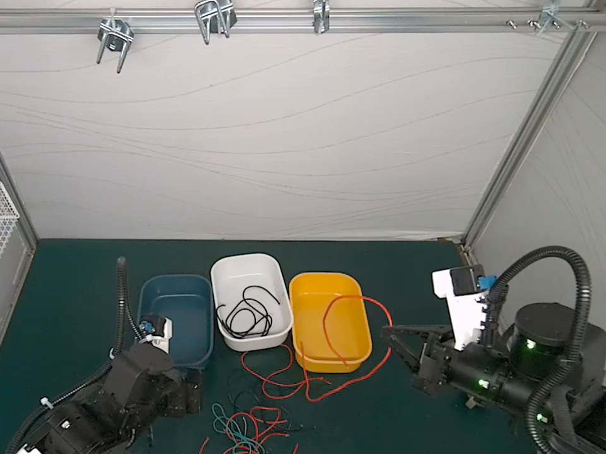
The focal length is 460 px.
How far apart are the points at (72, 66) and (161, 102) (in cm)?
18.3
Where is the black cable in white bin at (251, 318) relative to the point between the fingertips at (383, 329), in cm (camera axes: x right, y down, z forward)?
-15.7, 2.1, 46.1
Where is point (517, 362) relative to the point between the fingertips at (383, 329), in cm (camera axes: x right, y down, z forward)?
7.5, 1.4, -16.4
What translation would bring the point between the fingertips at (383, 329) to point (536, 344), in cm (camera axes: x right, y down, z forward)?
7.7, -0.6, -18.9
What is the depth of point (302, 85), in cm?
93.0
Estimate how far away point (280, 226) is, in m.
1.23
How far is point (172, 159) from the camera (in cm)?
107.6
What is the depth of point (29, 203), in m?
1.17
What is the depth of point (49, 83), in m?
0.93
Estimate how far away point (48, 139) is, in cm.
102.0
